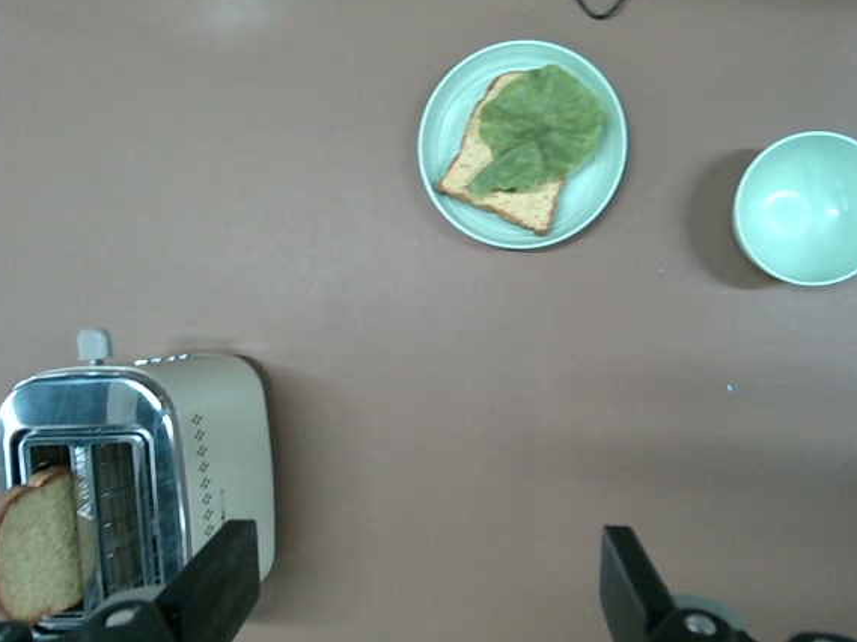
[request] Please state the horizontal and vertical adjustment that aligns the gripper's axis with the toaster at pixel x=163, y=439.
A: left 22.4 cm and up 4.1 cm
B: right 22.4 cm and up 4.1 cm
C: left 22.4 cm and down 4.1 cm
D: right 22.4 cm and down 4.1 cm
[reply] C
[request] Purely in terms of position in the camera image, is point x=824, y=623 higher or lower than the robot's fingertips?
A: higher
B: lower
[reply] B
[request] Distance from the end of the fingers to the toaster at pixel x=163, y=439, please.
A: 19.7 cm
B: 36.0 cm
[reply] B
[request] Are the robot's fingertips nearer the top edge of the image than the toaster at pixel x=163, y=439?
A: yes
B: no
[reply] B
